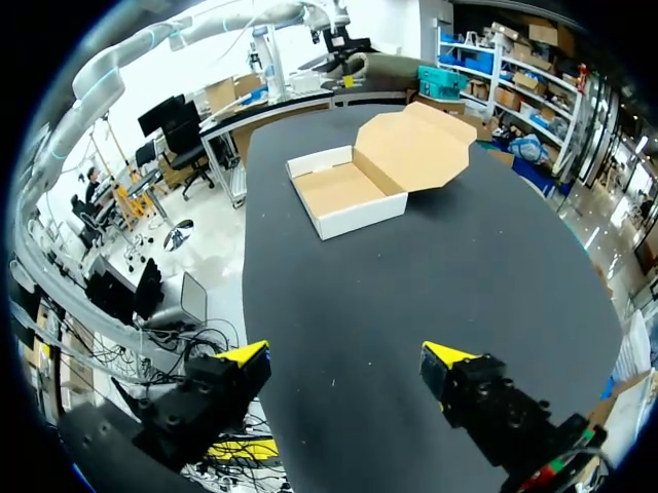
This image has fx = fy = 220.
Q1. What distance is the box at [350, 189] from the camera at? Roughly is fine. Don't use digits.
A1. Three hundred seventy-nine millimetres

Q2. How far does the point at [211, 233] lie from the point of view of this shot? Roughly is fine. Don't use digits.
A2. One thousand four hundred eighty-six millimetres

Q3. Distance from the box at [350, 189] to the point at [211, 233]? Roughly is fine. Don't use digits.
A3. One thousand five hundred forty millimetres

Q4. Let me check the distance from the point at [248, 354] to the point at [339, 231]. Roughly is fine. Don't use digits.
A4. Two hundred forty-two millimetres

Q5. distance from the point at [357, 352] to the point at [377, 341]? Roughly is fine. Don't use digits.
A5. Twenty-six millimetres

Q6. farther from camera: the point at [248, 354] than the point at [339, 231]?
A6. No

Q7. How far away from the viewer does the point at [440, 182] sit? Roughly is fine. Don't use digits.
A7. Two hundred seventy-seven millimetres

Q8. Less than 100 millimetres from the camera: is that where the point at [436, 258] is?
A8. No

